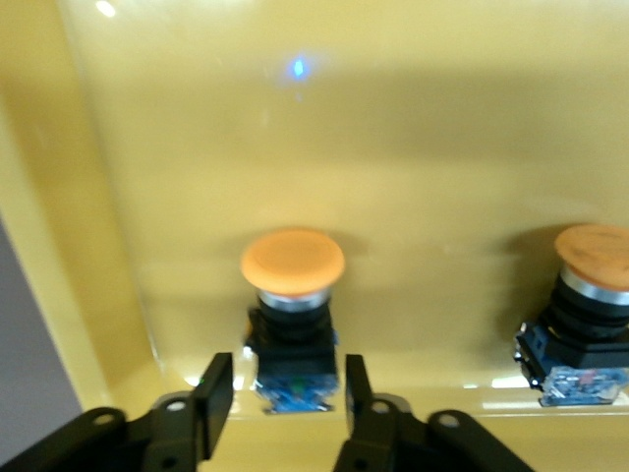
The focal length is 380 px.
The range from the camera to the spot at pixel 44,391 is 20.1 cm.
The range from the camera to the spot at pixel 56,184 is 13.2 cm.
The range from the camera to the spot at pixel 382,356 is 19.3 cm.
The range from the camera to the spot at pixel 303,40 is 12.9 cm.
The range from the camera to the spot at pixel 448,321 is 18.4 cm.
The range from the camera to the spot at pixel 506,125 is 14.3 cm.
